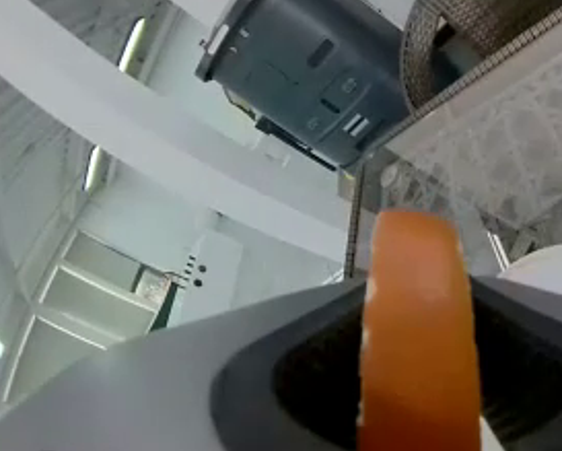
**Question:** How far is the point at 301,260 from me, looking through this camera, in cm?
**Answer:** About 300.1 centimeters from the camera.

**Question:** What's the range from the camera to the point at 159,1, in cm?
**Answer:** Maybe 371.2 centimeters.

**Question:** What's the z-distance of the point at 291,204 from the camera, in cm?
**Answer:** It's about 145.3 centimeters away.

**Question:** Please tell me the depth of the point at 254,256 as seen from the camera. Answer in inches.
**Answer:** Maybe 164.6 inches.

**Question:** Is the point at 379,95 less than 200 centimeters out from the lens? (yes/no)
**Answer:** Yes

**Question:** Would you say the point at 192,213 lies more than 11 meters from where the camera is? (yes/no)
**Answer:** No

